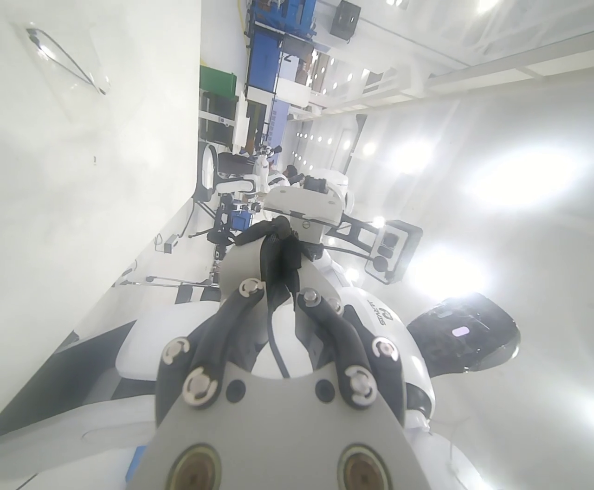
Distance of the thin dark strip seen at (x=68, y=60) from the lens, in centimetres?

About 20.6 cm.

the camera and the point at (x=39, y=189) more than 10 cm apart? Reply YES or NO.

YES.

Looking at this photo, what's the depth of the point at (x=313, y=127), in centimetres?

About 695.7 cm.

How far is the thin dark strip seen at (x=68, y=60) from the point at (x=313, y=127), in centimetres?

About 778.6 cm.

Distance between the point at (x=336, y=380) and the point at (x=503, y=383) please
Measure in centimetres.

About 327.1 cm.

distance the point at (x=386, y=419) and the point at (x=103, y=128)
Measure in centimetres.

About 38.4 cm.

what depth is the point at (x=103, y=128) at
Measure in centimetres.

About 26.3 cm.

